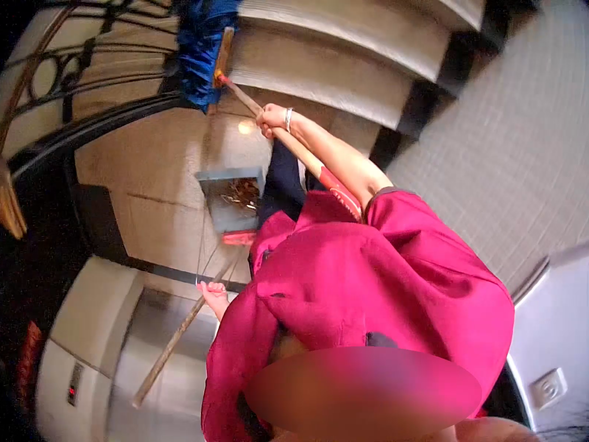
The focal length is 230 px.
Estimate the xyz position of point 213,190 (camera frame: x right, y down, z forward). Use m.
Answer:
(-0.429, -0.161, 1.138)

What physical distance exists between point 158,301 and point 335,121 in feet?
6.347

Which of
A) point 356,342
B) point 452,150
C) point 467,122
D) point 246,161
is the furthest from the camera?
point 246,161

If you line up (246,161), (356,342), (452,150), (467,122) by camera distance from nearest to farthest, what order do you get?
(356,342), (467,122), (452,150), (246,161)

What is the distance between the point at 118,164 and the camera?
1204 millimetres

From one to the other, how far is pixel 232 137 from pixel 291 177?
2.016 ft

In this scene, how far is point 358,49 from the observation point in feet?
2.429

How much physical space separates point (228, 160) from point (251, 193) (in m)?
0.280

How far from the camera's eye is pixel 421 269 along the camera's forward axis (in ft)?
0.477

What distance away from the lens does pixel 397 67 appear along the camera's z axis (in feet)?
2.452

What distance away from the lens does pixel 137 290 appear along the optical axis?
5.414 feet

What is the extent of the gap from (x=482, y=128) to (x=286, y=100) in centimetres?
91.5

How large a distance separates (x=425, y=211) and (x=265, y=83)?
0.860m

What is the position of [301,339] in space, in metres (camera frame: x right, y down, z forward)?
(0.005, 0.104, 0.179)

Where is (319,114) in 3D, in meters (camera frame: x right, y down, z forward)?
(0.117, -0.542, 1.050)

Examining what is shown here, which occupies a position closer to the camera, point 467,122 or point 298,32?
point 467,122

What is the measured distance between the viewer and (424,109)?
0.841 meters

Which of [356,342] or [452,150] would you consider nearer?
[356,342]

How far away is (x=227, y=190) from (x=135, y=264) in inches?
56.89

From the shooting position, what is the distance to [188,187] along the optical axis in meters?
1.274

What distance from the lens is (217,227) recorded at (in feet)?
4.277

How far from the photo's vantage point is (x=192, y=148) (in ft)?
3.742
